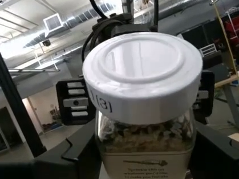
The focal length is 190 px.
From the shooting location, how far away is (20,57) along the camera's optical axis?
4699 mm

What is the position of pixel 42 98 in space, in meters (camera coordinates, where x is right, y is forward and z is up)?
(-2.102, 5.038, -0.258)

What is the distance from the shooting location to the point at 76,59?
203.68 inches

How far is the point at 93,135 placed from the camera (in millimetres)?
79

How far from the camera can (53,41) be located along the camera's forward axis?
15.569 feet

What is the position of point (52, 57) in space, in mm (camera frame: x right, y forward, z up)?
(-1810, 5017, 865)

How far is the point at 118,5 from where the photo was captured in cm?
386.6

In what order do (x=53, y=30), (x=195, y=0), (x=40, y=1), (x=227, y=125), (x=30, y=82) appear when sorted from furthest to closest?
1. (x=30, y=82)
2. (x=195, y=0)
3. (x=53, y=30)
4. (x=40, y=1)
5. (x=227, y=125)

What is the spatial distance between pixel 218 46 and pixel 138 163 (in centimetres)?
519.2

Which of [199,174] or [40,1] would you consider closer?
[199,174]

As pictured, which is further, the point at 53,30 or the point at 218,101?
the point at 53,30

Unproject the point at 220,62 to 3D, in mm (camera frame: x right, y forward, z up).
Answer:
(1163, 2094, 305)

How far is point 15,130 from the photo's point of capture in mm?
4872

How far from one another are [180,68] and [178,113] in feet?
0.055

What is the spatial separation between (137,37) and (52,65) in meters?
5.413

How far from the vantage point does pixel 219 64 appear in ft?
6.875

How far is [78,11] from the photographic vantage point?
396.8 centimetres

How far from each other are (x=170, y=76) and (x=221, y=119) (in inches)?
130.99

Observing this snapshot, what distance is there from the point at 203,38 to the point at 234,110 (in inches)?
109.69

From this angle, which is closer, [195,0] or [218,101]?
[218,101]

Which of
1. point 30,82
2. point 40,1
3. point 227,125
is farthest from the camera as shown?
point 30,82

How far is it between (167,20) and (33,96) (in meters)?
4.127

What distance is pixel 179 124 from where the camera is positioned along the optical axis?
0.074m
